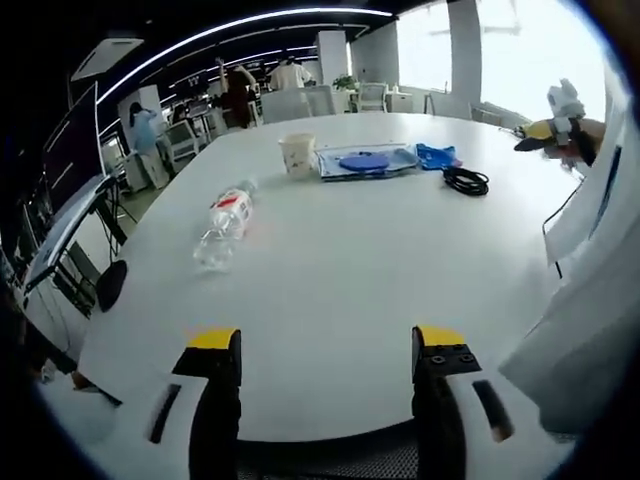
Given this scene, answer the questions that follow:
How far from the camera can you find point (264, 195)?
1.231 feet

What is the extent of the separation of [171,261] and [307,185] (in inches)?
10.85

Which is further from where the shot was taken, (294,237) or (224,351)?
(294,237)

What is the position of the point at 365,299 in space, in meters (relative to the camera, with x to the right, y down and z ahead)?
(0.038, 0.061, 0.202)

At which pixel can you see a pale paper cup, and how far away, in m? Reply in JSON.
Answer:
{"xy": [298, 154], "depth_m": 0.366}

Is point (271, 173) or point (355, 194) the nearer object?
point (355, 194)

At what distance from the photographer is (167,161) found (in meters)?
2.602

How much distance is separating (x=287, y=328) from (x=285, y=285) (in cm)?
5.2

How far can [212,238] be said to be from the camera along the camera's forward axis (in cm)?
23.6

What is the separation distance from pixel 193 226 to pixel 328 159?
31.3 centimetres

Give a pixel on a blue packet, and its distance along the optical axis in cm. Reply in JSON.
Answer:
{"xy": [435, 157], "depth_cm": 44.1}

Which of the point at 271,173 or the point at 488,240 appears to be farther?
the point at 271,173

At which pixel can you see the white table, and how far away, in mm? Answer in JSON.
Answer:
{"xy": [330, 271], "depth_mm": 233}

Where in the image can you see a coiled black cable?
(467, 180)

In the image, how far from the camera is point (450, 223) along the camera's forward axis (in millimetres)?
276

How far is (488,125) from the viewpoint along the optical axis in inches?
40.64

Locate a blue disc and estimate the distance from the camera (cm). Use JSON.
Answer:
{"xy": [365, 161], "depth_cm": 42.8}

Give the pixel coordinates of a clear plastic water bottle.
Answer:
(224, 229)

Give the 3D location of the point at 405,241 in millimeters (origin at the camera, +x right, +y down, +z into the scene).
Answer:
(100, 4, 257)

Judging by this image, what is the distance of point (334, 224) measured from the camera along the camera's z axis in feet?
0.966

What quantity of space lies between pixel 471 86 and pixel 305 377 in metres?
3.320

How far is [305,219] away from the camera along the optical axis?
1.009 ft

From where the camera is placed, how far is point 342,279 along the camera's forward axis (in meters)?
0.223
